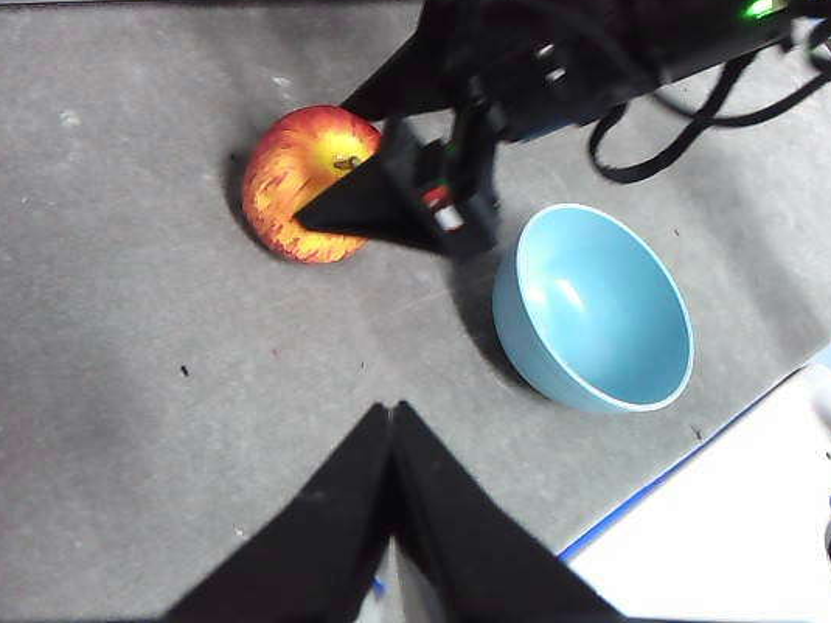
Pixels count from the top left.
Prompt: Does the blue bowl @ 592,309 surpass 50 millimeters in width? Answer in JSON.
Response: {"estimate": true}

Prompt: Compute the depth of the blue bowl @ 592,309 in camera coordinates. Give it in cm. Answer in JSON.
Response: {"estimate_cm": 44}

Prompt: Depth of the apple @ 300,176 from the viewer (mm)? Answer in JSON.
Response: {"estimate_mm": 322}

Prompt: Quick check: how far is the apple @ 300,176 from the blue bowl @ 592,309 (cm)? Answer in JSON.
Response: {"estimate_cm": 22}

